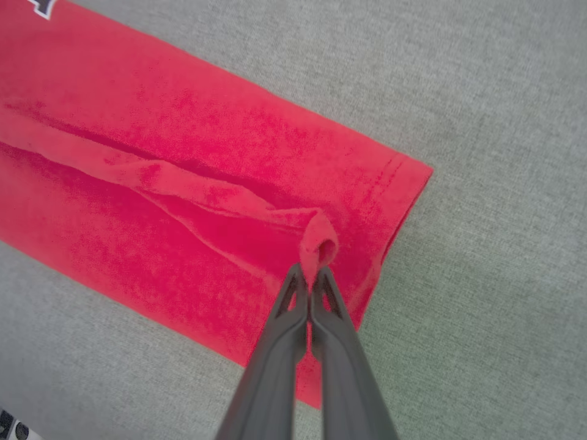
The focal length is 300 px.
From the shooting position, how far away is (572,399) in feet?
0.41

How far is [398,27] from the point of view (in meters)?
0.15

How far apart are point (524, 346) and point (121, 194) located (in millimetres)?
203

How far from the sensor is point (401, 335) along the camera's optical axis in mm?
138

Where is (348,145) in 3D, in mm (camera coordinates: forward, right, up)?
(138, 25, 34)

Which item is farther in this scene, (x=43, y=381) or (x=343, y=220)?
(x=43, y=381)

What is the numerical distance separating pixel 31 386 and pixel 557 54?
13.16 inches

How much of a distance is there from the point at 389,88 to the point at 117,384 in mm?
206

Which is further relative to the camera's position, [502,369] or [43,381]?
[43,381]

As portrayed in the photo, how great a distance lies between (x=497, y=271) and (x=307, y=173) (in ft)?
0.32

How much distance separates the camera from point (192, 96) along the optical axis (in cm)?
15.3

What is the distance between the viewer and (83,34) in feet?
0.54

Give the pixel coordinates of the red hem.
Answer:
(320, 244)

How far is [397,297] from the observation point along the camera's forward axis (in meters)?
0.14

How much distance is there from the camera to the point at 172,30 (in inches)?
6.58

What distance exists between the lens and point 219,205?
138 mm

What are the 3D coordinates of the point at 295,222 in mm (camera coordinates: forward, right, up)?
(129, 1, -1)
